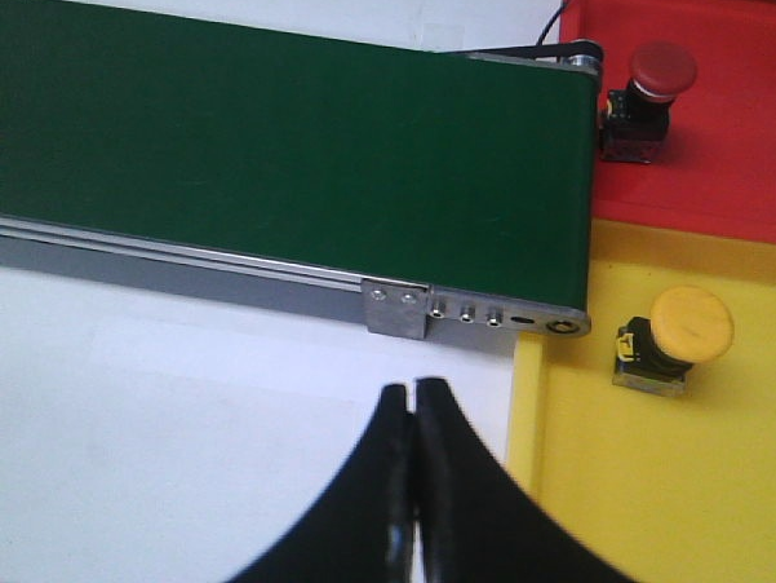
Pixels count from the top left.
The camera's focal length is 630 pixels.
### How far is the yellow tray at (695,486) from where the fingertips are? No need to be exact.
28 cm, roughly.

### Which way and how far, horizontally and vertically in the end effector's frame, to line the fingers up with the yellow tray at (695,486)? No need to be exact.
Move the gripper 14 cm to the right and 16 cm down.

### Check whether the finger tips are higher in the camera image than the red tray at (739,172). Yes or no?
No.

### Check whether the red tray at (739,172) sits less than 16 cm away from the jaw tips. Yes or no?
no

